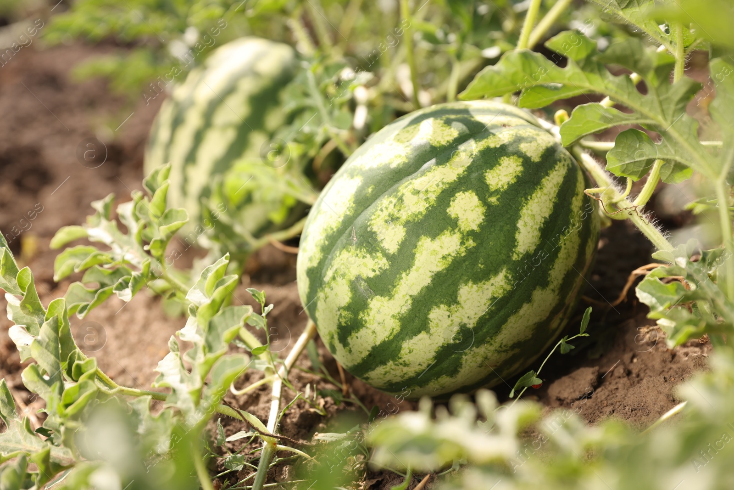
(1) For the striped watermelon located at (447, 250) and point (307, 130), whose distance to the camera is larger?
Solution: Point (307, 130).
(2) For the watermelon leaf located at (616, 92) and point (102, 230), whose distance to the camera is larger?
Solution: Point (102, 230).
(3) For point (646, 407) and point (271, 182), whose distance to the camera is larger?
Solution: Point (271, 182).
